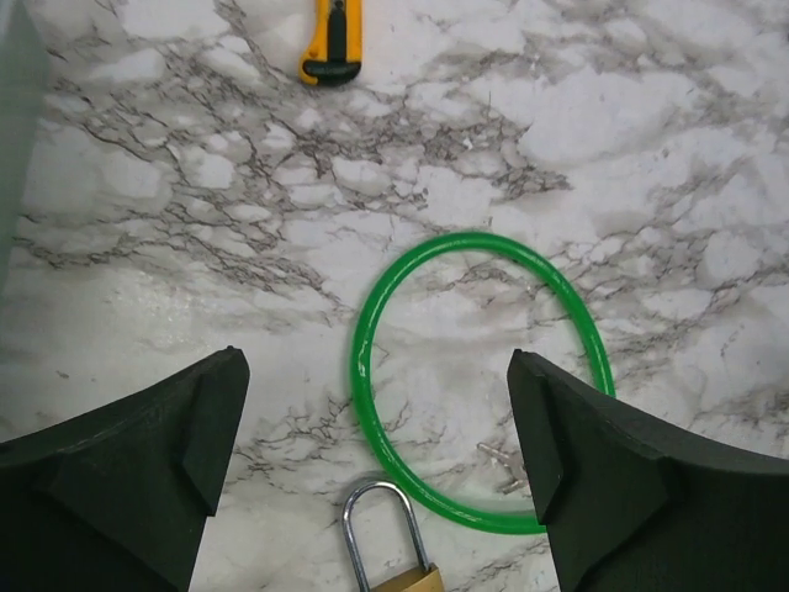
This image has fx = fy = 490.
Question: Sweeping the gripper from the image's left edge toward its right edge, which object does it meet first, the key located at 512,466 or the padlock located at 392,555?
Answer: The padlock

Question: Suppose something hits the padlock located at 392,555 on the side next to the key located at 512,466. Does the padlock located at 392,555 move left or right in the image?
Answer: Left

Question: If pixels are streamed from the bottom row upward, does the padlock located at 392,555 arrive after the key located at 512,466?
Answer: No

